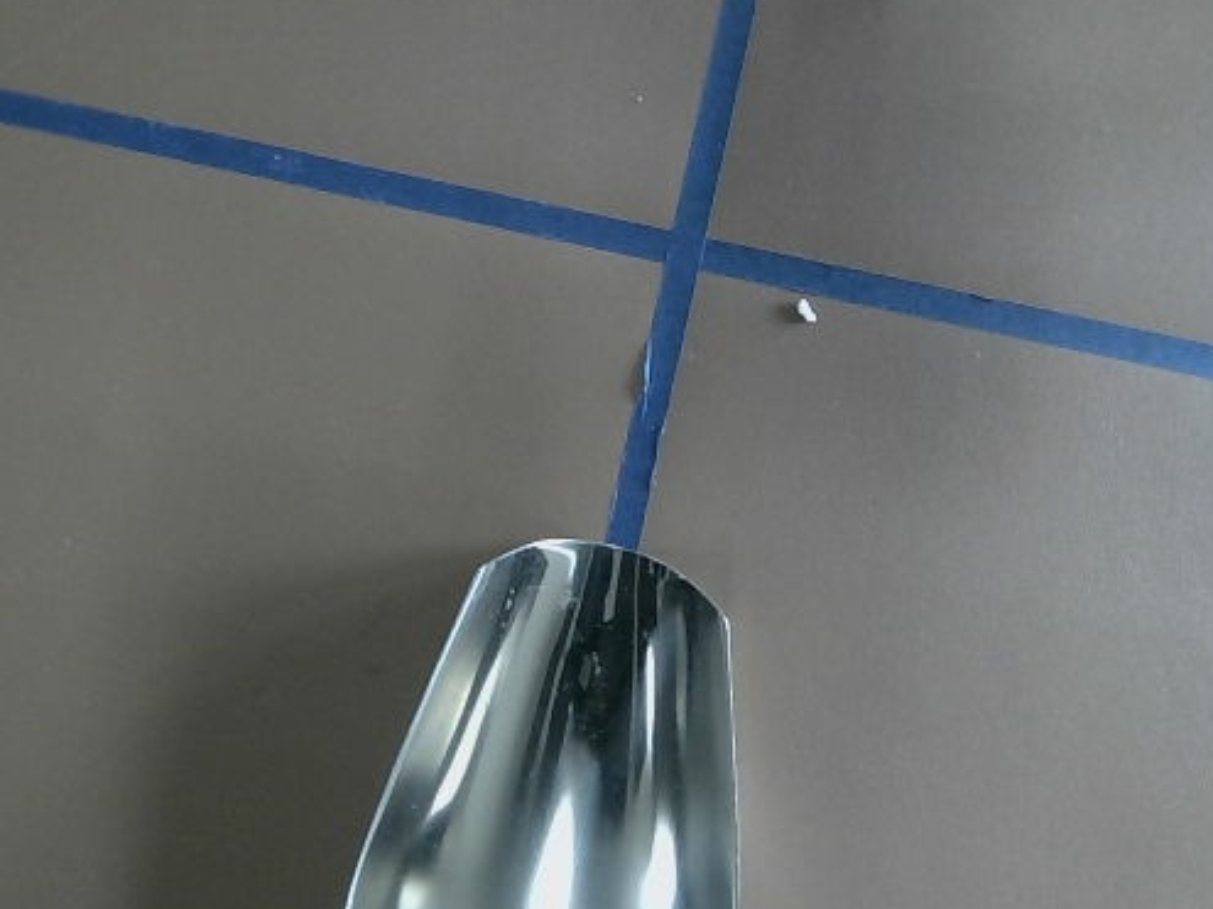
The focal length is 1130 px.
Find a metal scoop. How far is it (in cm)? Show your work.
Position in the image: (545, 885)
Edge pixels: (385, 792), (733, 792)
Size in pixels = 733 - 385 = 348 px
Real size ≈ 9.3 cm
Depth = focal length · real size / size in pixels = 1130 · 9.3 / 348 = 30.2 cm
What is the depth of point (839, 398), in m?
0.332
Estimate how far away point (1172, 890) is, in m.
0.325
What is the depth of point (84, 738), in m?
0.324
